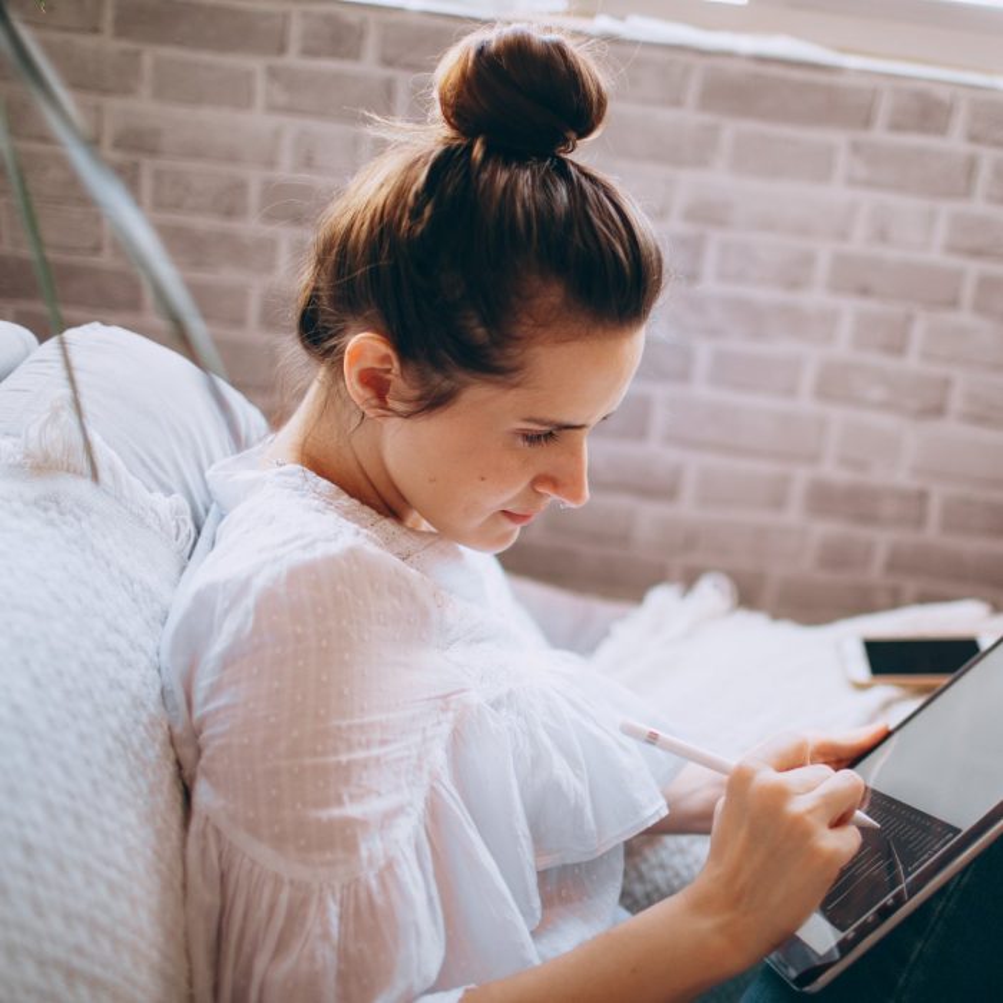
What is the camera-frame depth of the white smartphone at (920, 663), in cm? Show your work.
Opposite edges: (842, 644), (997, 639)
True size parallel to the image plane: about 19.4 cm
Size in pixels = sqrt((997 - 842)^2 + (644 - 639)^2) = 155 px
Focal length: about 990 px
Distance from the camera = focal length * true size / size in pixels = 990 * 19.4 / 155 = 123.9 cm
